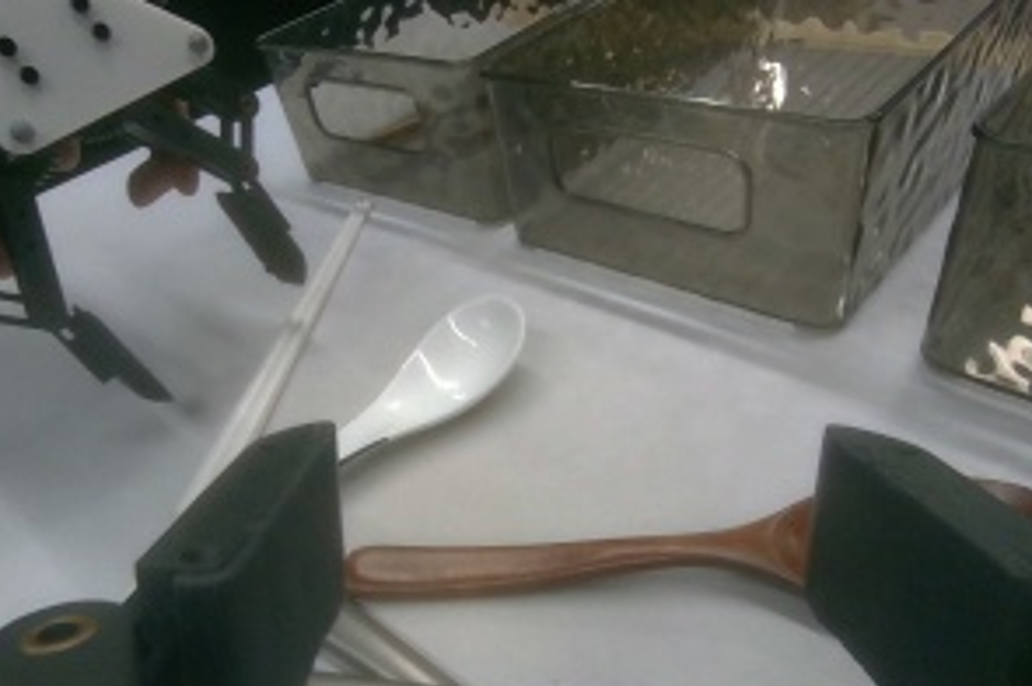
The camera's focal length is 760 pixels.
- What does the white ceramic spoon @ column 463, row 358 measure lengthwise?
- around 7 centimetres
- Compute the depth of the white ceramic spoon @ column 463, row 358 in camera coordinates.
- around 27 centimetres
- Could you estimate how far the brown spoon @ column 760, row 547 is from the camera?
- around 19 centimetres
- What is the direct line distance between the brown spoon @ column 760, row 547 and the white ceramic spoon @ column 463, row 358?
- around 12 centimetres
